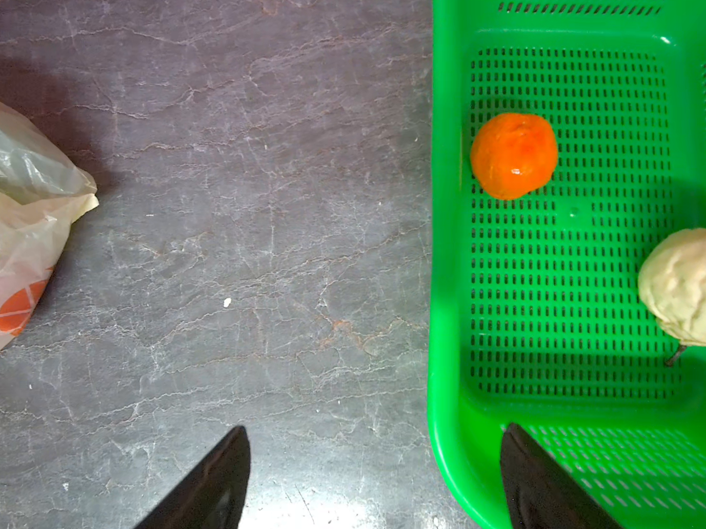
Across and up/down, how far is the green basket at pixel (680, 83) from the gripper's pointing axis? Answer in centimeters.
Go 26.9 cm right and 9.3 cm up.

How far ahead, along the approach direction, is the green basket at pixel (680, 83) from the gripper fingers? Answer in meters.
0.246 m in the pointing direction.

